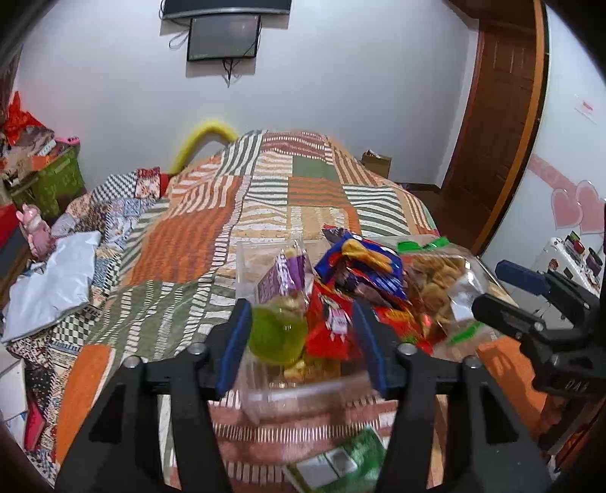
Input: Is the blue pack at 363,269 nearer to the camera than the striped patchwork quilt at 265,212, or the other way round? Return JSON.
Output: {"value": "blue pack"}
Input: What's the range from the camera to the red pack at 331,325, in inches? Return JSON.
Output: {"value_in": 4.9}
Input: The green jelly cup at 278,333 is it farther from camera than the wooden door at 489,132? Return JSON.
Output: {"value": false}
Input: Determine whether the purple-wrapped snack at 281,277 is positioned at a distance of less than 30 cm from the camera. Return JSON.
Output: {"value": true}
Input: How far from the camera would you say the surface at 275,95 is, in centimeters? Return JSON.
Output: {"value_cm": 121.0}
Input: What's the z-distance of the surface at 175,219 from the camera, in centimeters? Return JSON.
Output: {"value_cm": 39.5}
